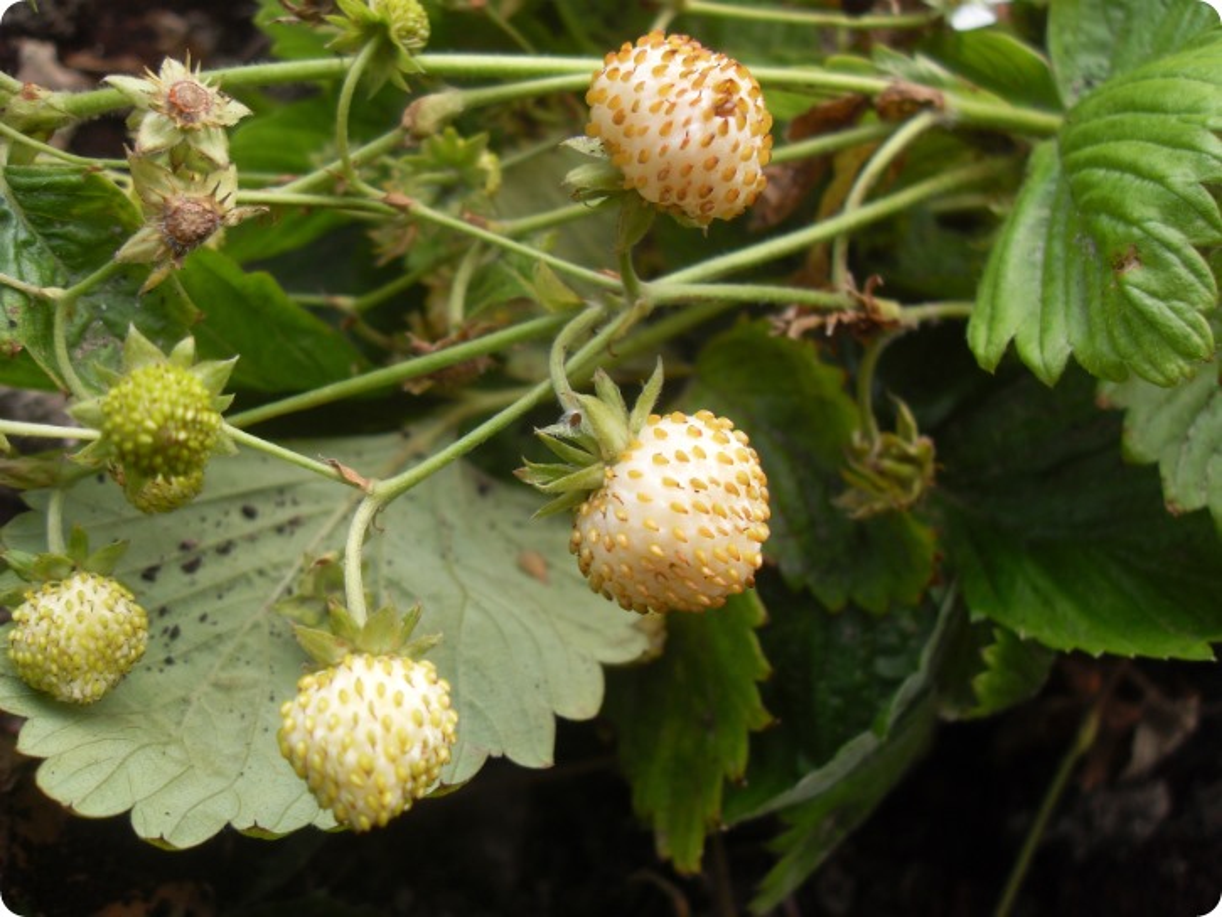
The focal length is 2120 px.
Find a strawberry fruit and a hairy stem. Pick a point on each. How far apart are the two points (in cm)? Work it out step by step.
Strawberry fruit: at (369, 735), depth ≈ 14.8 cm
Hairy stem: at (836, 225), depth ≈ 18.2 cm
Offset in the image plane ≈ 5.4 cm
Depth offset = 18.2 - 14.8 = 3.4 cm
Total distance = sqrt(offset in the image plane^2 + depth offset^2) = sqrt(5.4^2 + 3.4^2) = 6.4 cm
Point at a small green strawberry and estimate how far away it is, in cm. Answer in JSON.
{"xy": [658, 501], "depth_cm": 15.3}
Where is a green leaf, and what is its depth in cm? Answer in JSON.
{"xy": [841, 725], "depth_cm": 20.2}
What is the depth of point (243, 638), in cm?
17.9
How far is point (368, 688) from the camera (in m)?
0.150
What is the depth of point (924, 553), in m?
0.195
